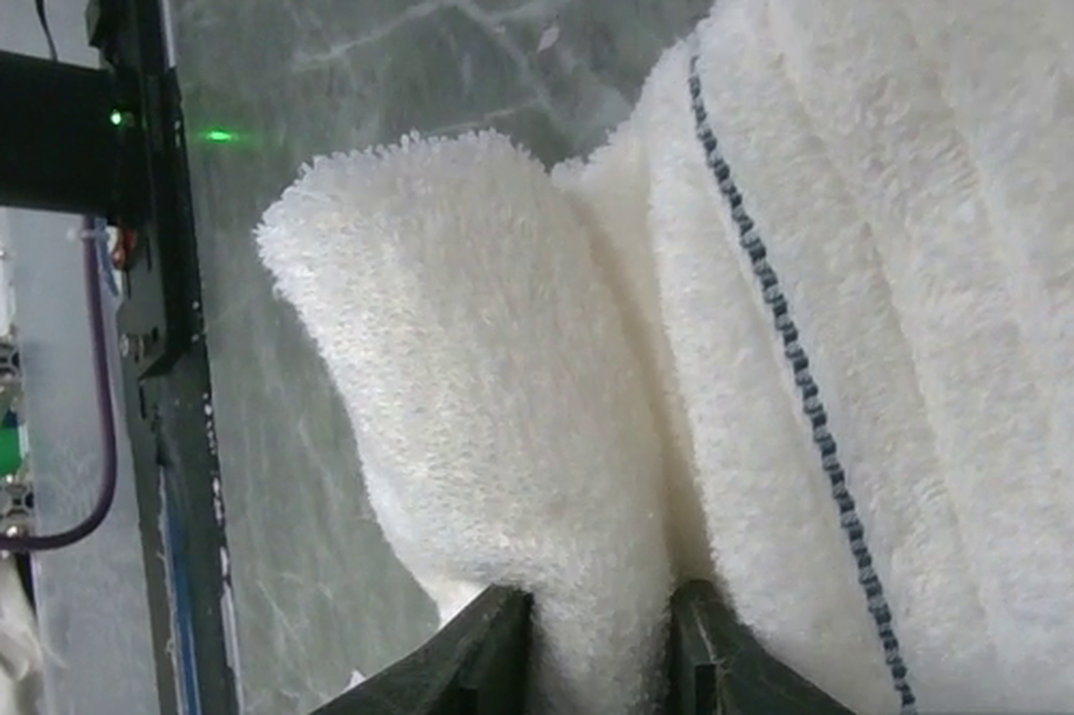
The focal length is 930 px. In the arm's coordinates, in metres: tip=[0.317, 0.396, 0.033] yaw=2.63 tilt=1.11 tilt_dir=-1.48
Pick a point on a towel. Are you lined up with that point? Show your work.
Towel: at (1042, 251)
Going straight down, the gripper lands at: (606, 598)
Gap right in the image ≈ 0.072 m
Gap up in the image ≈ 0.044 m
Image right, in the arm's axes = (cos(yaw), sin(yaw)) = (cos(2.63), sin(2.63)) = (-0.872, 0.490)
Image up, in the arm's axes = (-sin(yaw), cos(yaw)) = (-0.490, -0.872)
Move = gap right · image right + gap up · image up = 0.072 · (-0.872, 0.490) + 0.044 · (-0.490, -0.872) = (-0.084, -0.003) m
Target = tip + move = (0.317, 0.396) + (-0.084, -0.003) = (0.233, 0.393) m
Distance to move = √((-0.084)² + (-0.003)²) = 0.084 m
Lined up (within 0.02 m)? 0.084 ≥ 0.02, so no
